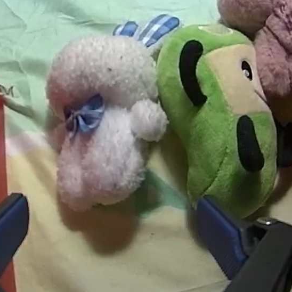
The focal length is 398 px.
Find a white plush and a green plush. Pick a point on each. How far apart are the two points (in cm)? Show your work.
White plush: at (105, 124), depth ≈ 24.5 cm
Green plush: at (222, 119), depth ≈ 22.2 cm
Gap across the image ≈ 6.8 cm
Depth gap = 24.5 - 22.2 = 2.3 cm
Total distance = sqrt(gap across the image^2 + depth gap^2) = sqrt(6.8^2 + 2.3^2) = 7.2 cm
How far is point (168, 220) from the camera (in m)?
0.262
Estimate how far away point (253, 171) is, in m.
0.197
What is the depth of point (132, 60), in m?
0.251
